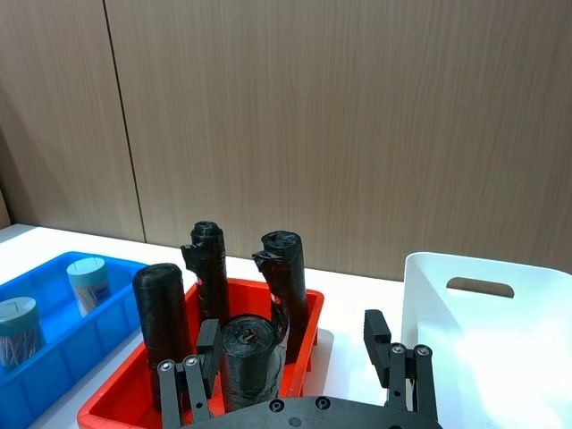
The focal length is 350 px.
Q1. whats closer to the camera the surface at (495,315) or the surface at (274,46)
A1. The surface at (495,315)

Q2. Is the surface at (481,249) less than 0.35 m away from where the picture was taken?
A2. No

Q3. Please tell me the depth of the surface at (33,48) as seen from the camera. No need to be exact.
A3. 0.66 m

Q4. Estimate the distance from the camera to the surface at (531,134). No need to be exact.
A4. 0.48 m

